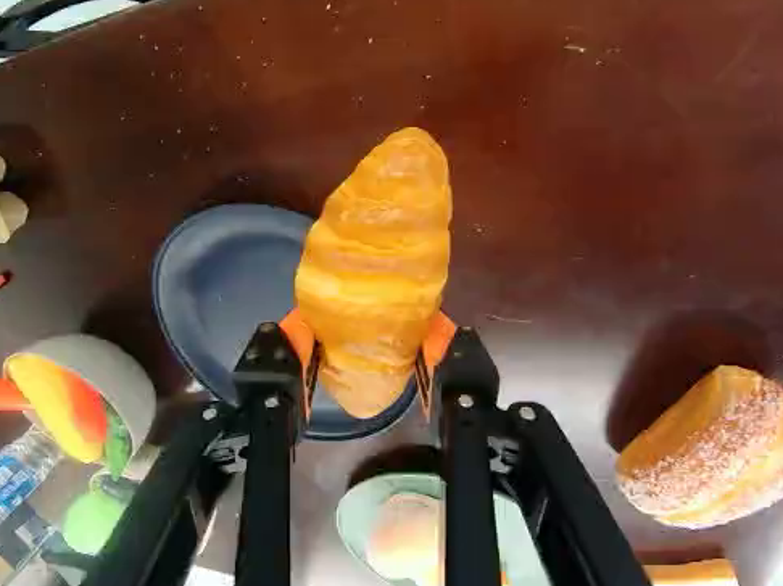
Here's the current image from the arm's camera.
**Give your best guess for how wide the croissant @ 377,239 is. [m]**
Best guess: 0.055 m.

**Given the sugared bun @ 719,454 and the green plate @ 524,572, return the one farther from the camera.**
The green plate, it's more distant.

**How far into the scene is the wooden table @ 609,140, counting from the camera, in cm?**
The camera is 21.5 cm from the wooden table @ 609,140.

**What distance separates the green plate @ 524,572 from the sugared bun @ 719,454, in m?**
I'd say 0.285 m.

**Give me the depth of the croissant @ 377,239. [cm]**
13.8 cm, roughly.

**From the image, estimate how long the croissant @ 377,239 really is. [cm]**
11.7 cm.

